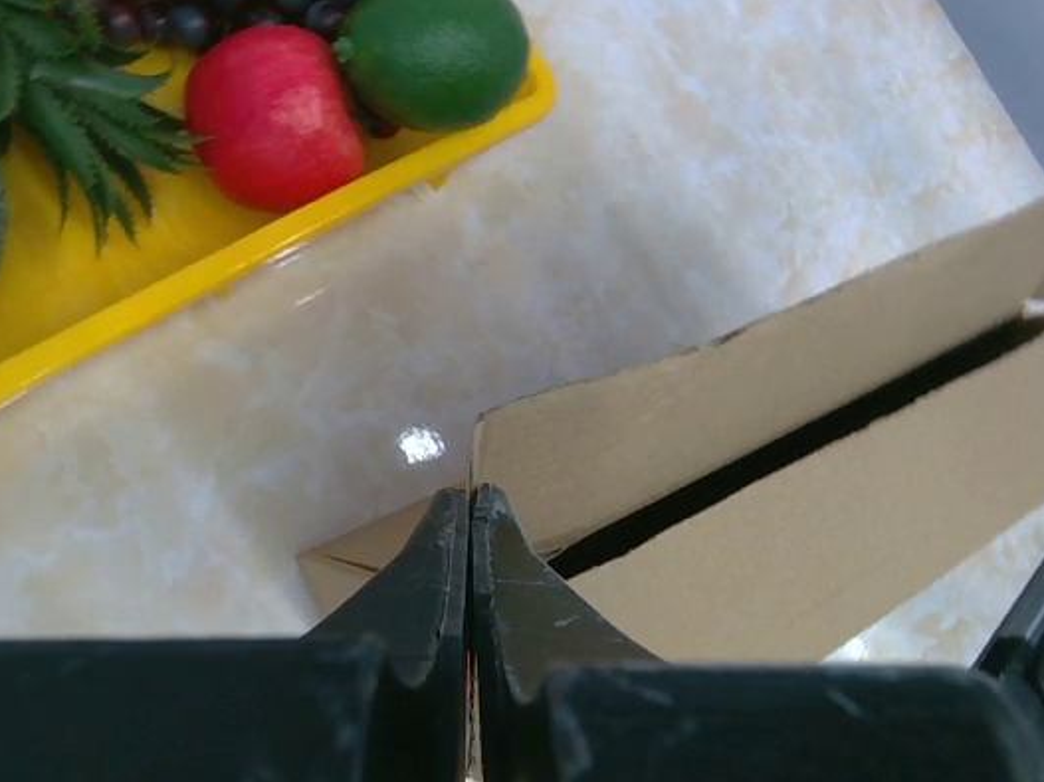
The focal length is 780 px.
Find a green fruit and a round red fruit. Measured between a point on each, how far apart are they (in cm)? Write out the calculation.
Green fruit: pixel (432, 46), depth ≈ 30.0 cm
Round red fruit: pixel (266, 99), depth ≈ 30.2 cm
Offset across the image ≈ 6.8 cm
Depth offset = 30.2 - 30.0 = 0.2 cm
Straight-line distance = √(offset across the image² + depth offset²) = √(6.8² + 0.2²) = 6.8 cm
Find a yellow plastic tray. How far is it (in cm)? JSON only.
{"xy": [64, 299], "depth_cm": 32.4}
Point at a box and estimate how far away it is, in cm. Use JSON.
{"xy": [755, 491], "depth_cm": 20.8}
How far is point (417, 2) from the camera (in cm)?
29.9
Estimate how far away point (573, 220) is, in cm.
44.3
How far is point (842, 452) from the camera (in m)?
0.22
